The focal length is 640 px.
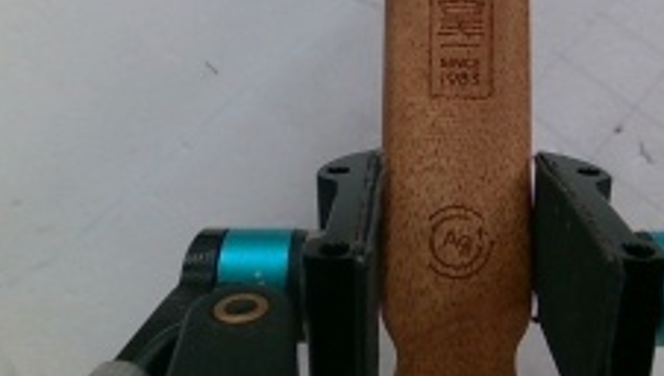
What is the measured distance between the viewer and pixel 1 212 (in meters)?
0.167

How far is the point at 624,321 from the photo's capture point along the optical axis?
0.068 metres

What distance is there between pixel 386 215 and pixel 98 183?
100mm

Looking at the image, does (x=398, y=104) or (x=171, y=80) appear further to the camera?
(x=171, y=80)

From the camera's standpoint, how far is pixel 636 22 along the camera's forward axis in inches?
6.69

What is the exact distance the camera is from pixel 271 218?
15.8cm

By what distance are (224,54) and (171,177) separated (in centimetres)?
3.8

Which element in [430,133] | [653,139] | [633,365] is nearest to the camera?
[633,365]

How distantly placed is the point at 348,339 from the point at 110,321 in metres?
0.095

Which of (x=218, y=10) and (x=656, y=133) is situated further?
(x=218, y=10)

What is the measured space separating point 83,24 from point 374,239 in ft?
0.469

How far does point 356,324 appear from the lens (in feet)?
0.243

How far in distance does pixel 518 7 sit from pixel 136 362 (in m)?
0.072

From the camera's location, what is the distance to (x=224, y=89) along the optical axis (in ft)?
0.574

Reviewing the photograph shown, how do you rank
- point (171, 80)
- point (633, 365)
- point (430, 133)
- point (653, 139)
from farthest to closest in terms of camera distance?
point (171, 80)
point (653, 139)
point (430, 133)
point (633, 365)

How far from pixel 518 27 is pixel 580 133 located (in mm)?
74

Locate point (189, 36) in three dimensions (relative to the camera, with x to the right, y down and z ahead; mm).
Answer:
(-39, -43, 183)

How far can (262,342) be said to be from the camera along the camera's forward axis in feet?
0.213

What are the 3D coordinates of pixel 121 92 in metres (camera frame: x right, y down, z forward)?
(-0.056, -0.026, 0.178)

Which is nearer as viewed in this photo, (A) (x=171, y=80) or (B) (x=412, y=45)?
(B) (x=412, y=45)

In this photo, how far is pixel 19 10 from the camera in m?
0.193

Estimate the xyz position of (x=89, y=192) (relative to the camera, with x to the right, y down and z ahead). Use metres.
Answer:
(-0.060, 0.001, 0.167)

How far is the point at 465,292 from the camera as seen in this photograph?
8.9cm
